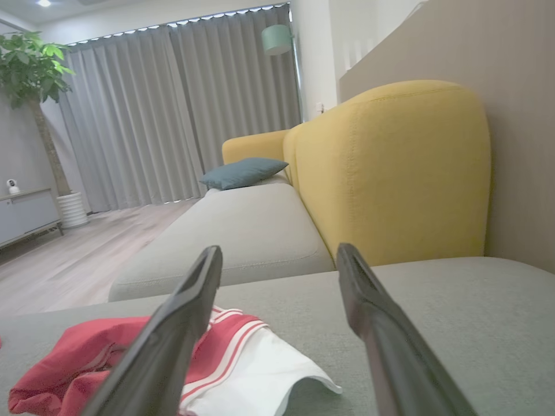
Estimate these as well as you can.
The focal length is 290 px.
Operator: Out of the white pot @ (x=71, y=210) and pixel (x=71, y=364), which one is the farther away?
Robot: white pot @ (x=71, y=210)
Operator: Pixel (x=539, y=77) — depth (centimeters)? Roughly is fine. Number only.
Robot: 47
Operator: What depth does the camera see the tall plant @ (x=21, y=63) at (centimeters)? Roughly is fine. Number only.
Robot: 269
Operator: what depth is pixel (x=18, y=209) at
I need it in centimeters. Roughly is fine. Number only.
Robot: 235
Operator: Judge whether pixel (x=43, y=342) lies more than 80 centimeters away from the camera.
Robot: No.
